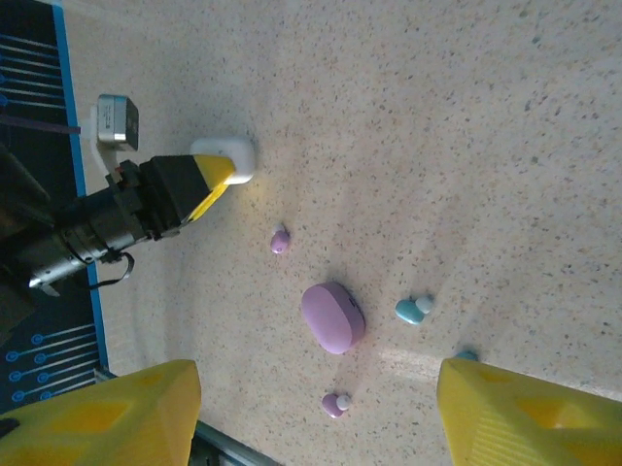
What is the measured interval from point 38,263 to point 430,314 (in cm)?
31.1

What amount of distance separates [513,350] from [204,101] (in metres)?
0.382

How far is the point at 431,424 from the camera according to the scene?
285mm

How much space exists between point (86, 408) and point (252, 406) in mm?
394

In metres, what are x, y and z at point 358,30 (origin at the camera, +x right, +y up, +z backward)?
(0.035, 0.158, -0.289)

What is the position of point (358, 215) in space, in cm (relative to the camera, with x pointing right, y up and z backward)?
(3.7, 1.8, -30.7)

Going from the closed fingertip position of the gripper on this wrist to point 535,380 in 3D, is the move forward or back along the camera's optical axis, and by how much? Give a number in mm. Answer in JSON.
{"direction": "back", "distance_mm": 17}

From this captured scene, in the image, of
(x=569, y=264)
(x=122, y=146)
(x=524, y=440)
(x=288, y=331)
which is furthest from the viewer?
(x=288, y=331)

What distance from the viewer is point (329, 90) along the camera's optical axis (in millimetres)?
312

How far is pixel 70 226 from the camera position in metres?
0.309

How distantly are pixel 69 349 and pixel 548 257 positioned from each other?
82.5 centimetres

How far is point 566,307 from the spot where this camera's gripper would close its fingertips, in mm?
194

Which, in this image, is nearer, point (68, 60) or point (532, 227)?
point (532, 227)

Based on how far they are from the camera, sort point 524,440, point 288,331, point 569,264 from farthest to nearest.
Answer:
point 288,331, point 569,264, point 524,440

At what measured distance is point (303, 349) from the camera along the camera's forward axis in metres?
0.365

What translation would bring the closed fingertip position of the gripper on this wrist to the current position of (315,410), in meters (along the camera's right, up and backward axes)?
(0.001, -0.132, -0.271)

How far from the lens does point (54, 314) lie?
71.7 cm

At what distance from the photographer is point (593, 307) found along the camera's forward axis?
211 millimetres

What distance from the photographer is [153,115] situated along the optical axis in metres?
0.500

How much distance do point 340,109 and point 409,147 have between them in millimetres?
70

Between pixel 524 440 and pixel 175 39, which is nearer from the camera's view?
pixel 524 440

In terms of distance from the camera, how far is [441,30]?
24.8cm

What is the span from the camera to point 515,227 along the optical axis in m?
0.233

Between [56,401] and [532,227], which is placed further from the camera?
[532,227]

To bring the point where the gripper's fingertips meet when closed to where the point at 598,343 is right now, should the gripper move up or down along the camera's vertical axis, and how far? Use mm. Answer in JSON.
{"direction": "down", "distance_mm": 25}

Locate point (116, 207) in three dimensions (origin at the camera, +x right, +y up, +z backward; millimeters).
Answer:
(-162, 24, -312)
